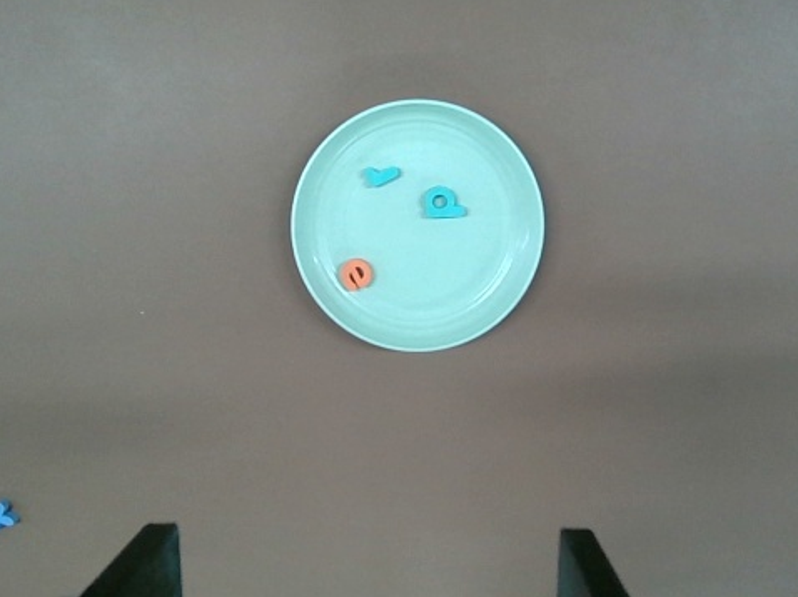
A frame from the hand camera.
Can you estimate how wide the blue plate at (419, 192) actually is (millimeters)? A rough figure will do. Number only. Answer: 197
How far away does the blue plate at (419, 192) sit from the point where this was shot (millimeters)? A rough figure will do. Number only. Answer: 518
